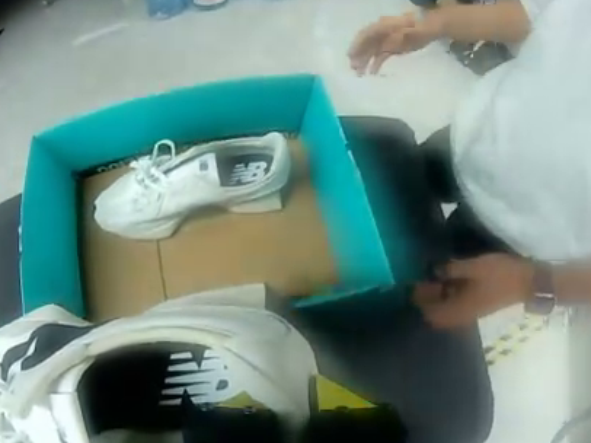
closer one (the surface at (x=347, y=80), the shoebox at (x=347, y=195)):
the shoebox at (x=347, y=195)
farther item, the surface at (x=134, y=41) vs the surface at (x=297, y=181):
the surface at (x=134, y=41)
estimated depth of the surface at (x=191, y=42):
156.2 cm
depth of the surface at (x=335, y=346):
41.8 cm
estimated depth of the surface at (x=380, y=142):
55.1 cm
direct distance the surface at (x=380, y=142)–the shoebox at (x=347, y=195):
23.2 cm
